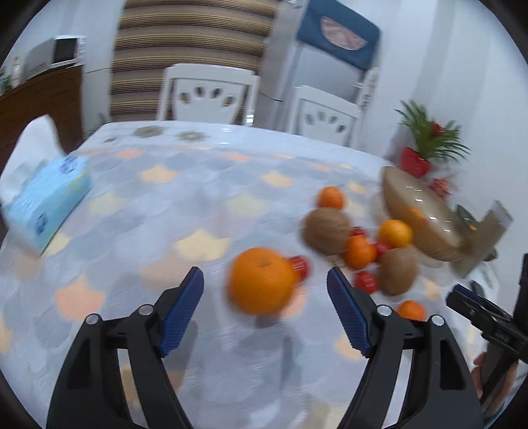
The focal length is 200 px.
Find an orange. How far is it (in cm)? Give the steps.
Location: (262, 280)
Opposite edges: (230, 267), (291, 296)
Apparent size = √((291 - 230)² + (296 - 267)²) = 68 px
Actual size ≈ 5.1 cm
Distance from the camera = focal length · actual size / apparent size = 200 · 5.1 / 68 = 15.0 cm
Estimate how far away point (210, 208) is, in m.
0.247
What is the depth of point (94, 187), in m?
0.213
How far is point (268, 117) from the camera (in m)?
1.107
